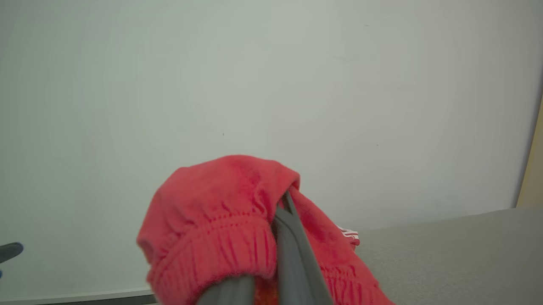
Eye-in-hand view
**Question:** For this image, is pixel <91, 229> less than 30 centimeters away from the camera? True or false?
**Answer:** false

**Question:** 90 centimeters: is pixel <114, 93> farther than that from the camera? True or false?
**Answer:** false

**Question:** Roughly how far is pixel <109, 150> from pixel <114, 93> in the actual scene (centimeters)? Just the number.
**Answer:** 16.7

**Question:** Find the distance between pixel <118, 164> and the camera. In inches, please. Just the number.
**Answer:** 24.1

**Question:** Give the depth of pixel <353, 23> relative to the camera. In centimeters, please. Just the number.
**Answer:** 63.9

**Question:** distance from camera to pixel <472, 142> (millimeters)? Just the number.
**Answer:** 823

